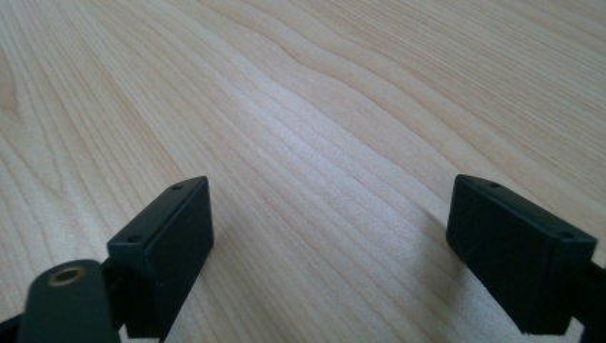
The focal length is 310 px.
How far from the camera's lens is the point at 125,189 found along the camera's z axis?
0.111 metres

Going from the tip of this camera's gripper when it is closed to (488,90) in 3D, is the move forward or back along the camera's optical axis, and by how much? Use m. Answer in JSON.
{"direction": "forward", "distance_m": 0.022}

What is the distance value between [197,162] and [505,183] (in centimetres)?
11.3

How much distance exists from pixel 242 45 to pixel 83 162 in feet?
0.278

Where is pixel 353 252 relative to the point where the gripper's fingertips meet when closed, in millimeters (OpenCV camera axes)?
(8, 20, -12)

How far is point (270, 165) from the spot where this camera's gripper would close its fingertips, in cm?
2.3

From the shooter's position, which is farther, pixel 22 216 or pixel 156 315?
pixel 22 216

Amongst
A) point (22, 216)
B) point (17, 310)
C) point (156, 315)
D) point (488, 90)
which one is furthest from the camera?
point (488, 90)

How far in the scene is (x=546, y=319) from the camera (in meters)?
0.060

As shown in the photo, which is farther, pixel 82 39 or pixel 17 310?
pixel 82 39

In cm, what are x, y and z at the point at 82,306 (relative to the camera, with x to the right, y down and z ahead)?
(-3.4, 2.1, 4.8)

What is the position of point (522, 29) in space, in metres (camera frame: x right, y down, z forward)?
(0.110, -0.071, 0.154)

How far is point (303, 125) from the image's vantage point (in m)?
0.125

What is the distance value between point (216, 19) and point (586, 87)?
175 millimetres

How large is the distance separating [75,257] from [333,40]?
137mm

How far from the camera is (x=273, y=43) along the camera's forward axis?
0.488ft

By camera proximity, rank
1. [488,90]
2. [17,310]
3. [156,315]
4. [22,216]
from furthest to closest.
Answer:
[488,90] → [22,216] → [17,310] → [156,315]

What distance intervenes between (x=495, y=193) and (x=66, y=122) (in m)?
0.154

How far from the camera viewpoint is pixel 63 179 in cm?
11.3

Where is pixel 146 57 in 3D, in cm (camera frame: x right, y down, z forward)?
(-7.3, -5.3, 14.4)

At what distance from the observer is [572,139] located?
4.79 inches

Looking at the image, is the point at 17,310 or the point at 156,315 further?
the point at 17,310

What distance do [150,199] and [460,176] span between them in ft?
0.328

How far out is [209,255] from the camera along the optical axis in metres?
0.100

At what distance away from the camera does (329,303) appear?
3.65 inches

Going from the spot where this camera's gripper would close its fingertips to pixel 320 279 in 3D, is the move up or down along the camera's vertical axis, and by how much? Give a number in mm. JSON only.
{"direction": "down", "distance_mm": 27}

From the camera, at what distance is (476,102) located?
131 mm
